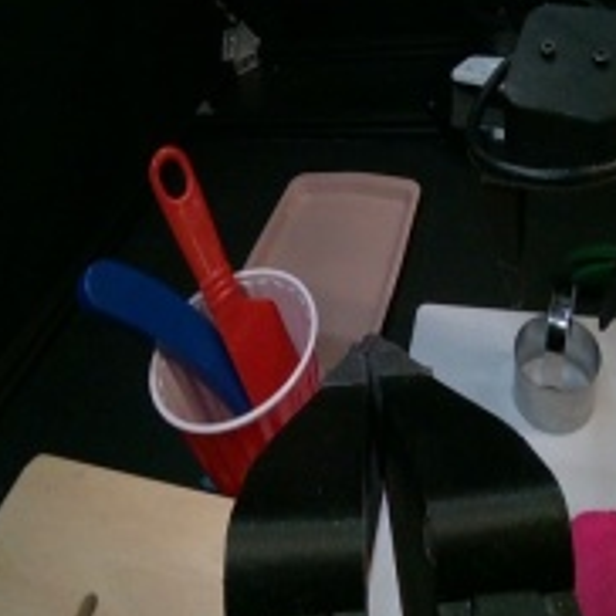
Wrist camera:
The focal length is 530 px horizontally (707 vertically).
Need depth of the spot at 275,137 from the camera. ~66.0 centimetres
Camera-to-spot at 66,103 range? ~53.7 centimetres
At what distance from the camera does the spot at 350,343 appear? ~42.6 centimetres
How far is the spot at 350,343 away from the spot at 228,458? ~16.5 centimetres
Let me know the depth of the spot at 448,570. ~7.1 centimetres
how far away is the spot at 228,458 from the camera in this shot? ~28.4 centimetres
